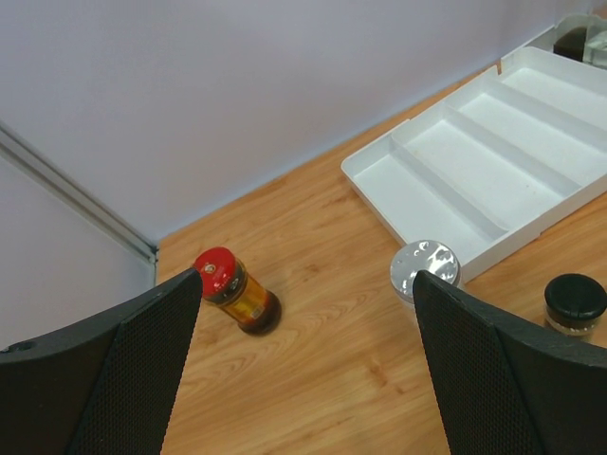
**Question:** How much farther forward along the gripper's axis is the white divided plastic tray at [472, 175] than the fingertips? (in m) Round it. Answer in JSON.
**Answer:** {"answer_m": 0.32}

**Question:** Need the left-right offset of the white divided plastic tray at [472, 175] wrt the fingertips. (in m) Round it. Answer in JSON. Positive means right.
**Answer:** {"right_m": 0.23}

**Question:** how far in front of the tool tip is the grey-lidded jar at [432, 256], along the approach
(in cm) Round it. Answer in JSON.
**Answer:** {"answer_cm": 10}

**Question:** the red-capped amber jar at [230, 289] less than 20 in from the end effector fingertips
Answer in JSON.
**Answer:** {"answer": true}

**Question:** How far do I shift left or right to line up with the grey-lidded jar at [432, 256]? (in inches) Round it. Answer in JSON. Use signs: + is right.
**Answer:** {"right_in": 4}

